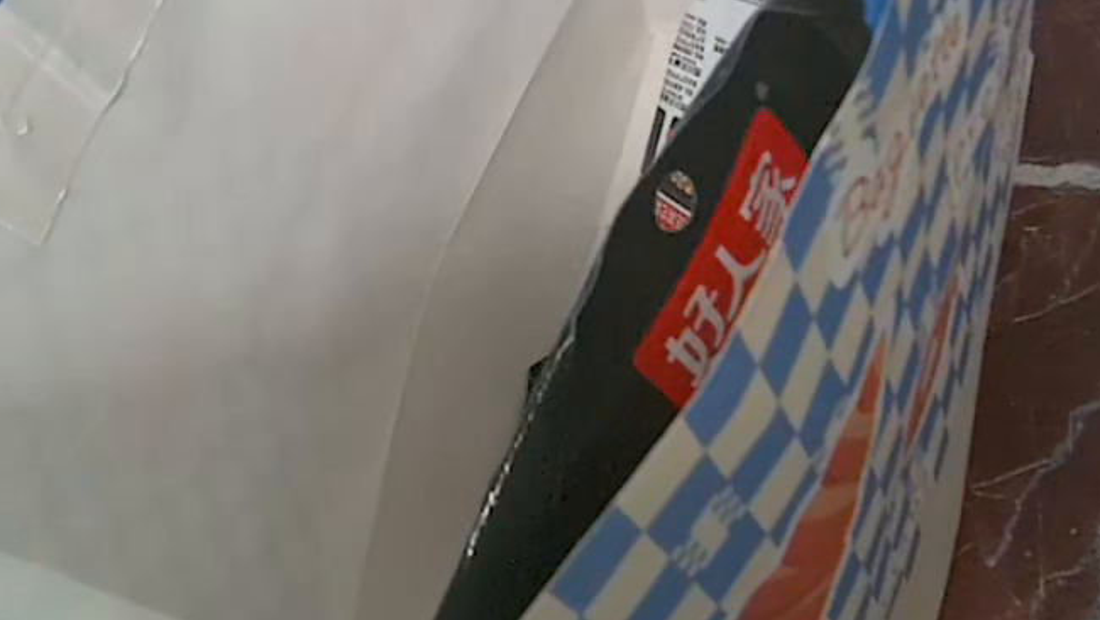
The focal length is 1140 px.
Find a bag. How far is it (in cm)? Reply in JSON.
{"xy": [234, 193], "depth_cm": 33.2}
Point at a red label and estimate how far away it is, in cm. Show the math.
Position in the image: (764, 165)
Edge pixels: (660, 389), (789, 132)
Size in the image = √((789 - 660)² + (389 - 132)²) = 288 px
True size ≈ 4.5 cm
Depth = focal length × true size / size in the image = 1140 × 4.5 / 288 = 17.8 cm
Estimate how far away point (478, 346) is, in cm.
42.9
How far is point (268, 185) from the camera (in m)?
0.343
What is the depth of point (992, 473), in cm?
37.1
